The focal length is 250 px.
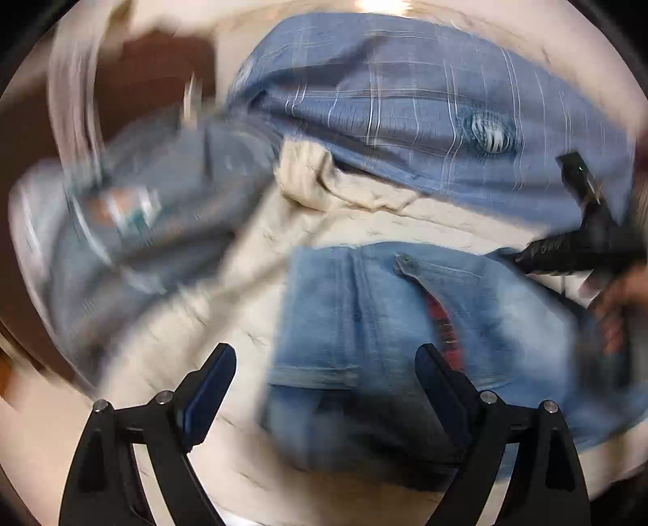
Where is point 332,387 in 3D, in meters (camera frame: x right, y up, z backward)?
(0.006, -0.069, -0.146)

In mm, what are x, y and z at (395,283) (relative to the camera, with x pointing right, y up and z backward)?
(60, -5, -200)

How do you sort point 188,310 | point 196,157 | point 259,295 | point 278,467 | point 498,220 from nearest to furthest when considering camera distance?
point 278,467, point 188,310, point 259,295, point 196,157, point 498,220

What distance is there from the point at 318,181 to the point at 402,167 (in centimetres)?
17.5

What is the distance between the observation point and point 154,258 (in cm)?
20.2

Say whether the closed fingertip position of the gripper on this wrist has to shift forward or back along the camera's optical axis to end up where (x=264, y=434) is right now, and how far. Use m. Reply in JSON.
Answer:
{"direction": "forward", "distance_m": 0.025}

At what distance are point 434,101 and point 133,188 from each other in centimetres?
54.0

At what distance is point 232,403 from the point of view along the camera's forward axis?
171 millimetres

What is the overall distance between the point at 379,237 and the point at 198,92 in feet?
1.595

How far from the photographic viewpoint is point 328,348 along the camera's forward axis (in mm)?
163

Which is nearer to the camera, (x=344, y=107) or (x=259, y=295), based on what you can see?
(x=259, y=295)

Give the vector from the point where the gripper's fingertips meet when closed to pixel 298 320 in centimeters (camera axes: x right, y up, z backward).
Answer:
(-1.8, 0.3, -5.0)

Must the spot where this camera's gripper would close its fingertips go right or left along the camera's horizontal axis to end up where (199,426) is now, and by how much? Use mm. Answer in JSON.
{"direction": "left", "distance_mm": 42}

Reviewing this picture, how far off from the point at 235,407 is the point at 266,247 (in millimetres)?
181

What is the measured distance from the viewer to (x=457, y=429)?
2.47 inches

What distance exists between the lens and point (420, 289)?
0.198 meters

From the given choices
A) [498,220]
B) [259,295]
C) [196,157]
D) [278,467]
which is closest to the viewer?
[278,467]

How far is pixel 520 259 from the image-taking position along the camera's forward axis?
0.195 meters

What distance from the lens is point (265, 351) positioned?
208mm

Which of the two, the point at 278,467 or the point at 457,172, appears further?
the point at 457,172

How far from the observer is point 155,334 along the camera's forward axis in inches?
6.84

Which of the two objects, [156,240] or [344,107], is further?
[344,107]

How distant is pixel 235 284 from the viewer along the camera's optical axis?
244mm

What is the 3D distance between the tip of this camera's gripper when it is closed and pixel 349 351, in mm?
37

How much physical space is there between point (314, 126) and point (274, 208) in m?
0.223

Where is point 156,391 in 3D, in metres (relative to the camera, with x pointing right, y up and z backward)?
(-0.138, -0.094, -0.156)

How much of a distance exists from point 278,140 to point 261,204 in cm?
21.0
